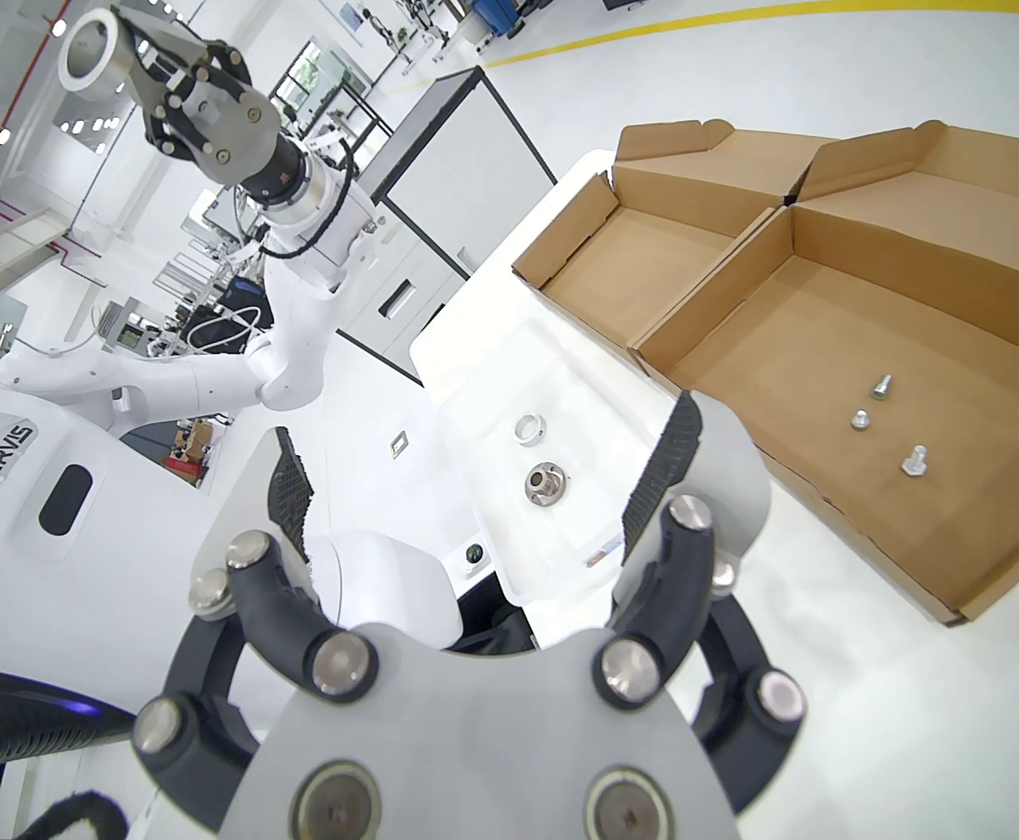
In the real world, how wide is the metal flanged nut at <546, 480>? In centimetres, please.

4.8

